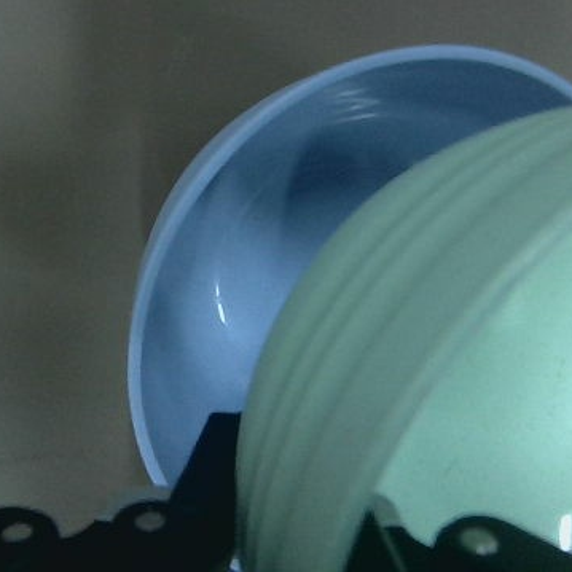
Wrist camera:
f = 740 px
In the plane perpendicular to the gripper's axis, the tool must move to align with the green bowl at [501, 351] by 0.061 m right and 0.019 m up.
The gripper's vertical error to the blue bowl at [233, 286], expressed in its own frame, is 0.019 m up.
Along the tool axis, the blue bowl at [233, 286] sits beyond the tool tip by 0.077 m.
Along the tool axis, the green bowl at [501, 351] sits beyond the tool tip by 0.015 m.
